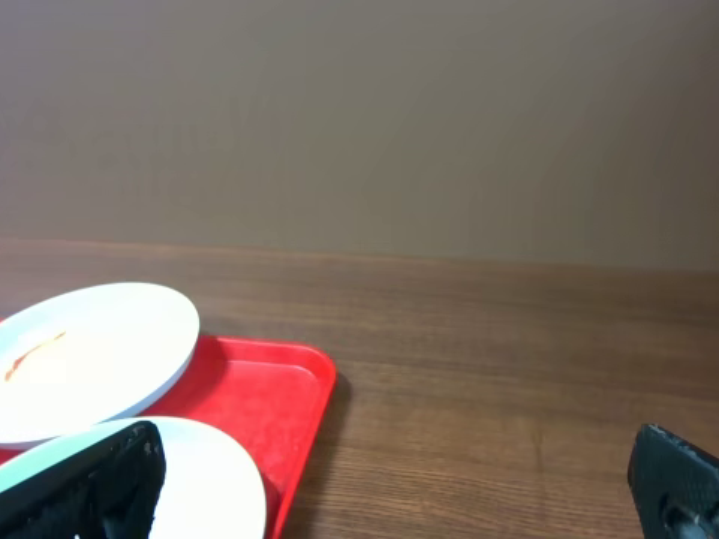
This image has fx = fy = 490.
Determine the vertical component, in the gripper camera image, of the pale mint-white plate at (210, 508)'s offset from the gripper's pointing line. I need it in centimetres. Down 17.1 centimeters.
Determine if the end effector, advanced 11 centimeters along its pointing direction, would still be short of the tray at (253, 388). Yes.
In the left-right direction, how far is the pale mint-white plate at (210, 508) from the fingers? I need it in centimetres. Left 10.8 centimeters.
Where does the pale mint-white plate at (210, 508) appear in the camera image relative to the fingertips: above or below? Below.
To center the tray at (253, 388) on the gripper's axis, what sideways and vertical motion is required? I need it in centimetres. Left 11.4 centimeters and down 17.4 centimeters.
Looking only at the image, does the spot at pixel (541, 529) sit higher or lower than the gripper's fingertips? Lower.
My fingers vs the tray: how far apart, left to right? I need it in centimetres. Left 11.4 centimeters.
